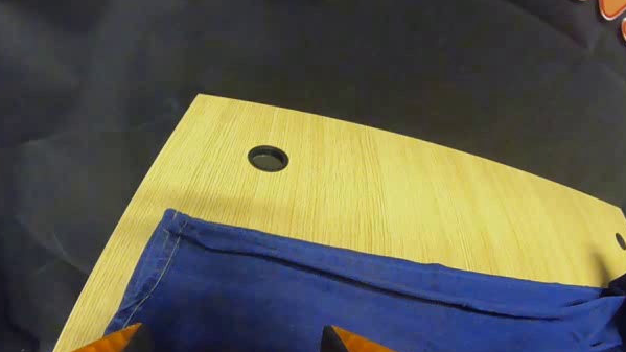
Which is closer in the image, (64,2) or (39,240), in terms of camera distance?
(64,2)

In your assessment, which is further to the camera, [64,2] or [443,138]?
[443,138]

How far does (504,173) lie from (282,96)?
16.36 inches

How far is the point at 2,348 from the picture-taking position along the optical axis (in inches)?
16.99

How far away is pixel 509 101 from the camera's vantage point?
43.3 cm

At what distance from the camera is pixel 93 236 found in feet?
1.826

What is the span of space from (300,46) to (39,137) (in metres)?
0.445

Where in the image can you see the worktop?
[364,179]

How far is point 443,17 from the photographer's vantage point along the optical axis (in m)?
0.350

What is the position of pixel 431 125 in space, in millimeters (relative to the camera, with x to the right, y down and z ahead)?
(184, -88, 490)

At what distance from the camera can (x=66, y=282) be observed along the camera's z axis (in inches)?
22.07

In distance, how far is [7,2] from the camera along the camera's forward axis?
0.796 feet

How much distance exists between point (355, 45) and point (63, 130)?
18.64 inches

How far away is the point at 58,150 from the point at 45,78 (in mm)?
149

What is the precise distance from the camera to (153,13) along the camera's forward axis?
35.3cm

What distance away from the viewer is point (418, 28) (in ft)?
1.199

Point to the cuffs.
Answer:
(196, 305)

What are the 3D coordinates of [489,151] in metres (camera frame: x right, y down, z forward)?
(0.310, -0.050, 0.523)

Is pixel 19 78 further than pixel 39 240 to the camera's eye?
No
